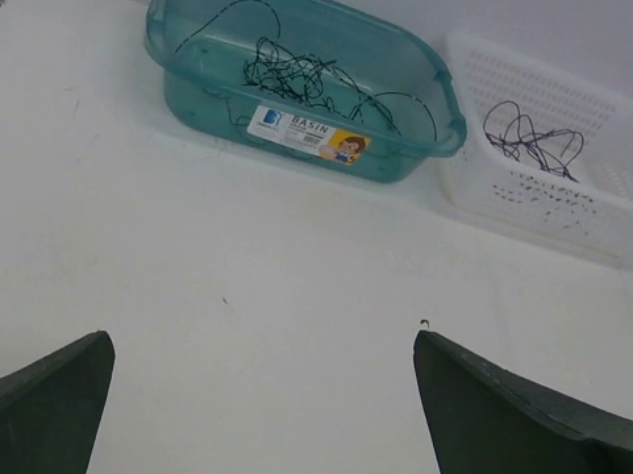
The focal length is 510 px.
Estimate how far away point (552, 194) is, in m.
0.55
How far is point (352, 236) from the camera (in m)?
0.54
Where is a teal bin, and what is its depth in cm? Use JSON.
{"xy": [280, 70], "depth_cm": 67.2}
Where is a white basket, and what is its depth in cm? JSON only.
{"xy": [625, 203], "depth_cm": 54.5}
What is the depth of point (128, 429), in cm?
36.7
